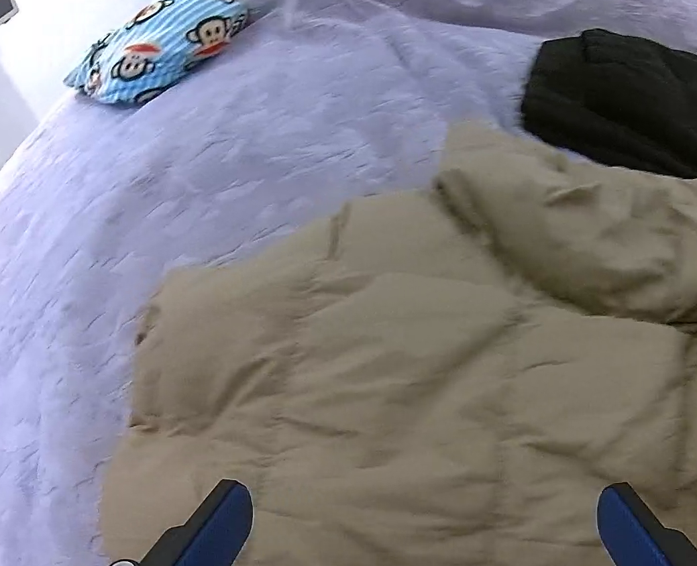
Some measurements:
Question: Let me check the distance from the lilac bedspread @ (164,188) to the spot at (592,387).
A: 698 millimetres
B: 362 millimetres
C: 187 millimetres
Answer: B

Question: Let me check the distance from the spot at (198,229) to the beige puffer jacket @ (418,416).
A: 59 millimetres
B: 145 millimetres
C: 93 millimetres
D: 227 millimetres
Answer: D

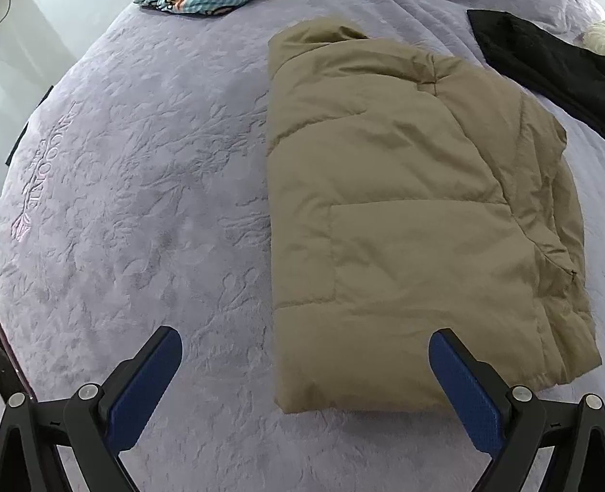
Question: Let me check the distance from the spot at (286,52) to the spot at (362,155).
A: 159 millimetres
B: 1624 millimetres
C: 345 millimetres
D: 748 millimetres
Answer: A

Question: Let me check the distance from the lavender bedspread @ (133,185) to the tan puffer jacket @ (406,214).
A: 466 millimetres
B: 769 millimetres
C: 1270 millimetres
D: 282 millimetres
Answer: D

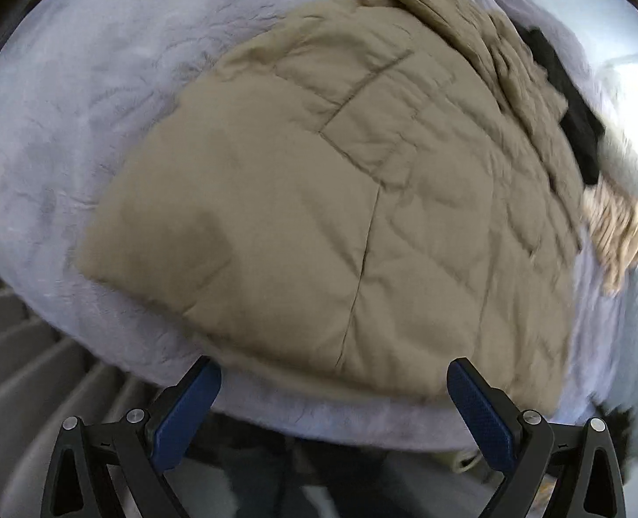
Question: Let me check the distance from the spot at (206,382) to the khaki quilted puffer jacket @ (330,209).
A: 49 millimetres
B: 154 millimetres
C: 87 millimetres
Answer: C

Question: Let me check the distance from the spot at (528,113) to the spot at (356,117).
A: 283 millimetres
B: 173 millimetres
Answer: A

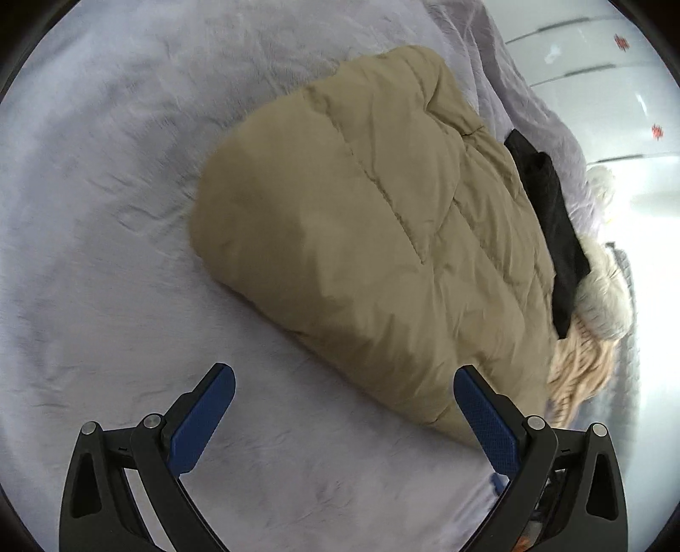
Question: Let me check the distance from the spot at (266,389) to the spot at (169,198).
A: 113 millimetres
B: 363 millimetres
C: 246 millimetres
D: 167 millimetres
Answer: A

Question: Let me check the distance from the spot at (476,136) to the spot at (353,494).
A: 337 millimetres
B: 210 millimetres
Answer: A

